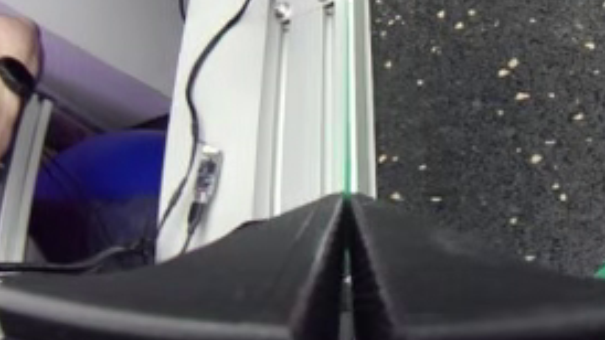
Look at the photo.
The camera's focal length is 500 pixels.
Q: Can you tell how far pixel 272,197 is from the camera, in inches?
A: Around 13.1 in.
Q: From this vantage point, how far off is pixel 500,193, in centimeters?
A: Around 26.2 cm.
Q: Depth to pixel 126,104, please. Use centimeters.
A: Around 159.3 cm.
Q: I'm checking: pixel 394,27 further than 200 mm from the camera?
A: Yes.
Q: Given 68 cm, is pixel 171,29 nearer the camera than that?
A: No.
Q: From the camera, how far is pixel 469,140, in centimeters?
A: Around 28.2 cm.
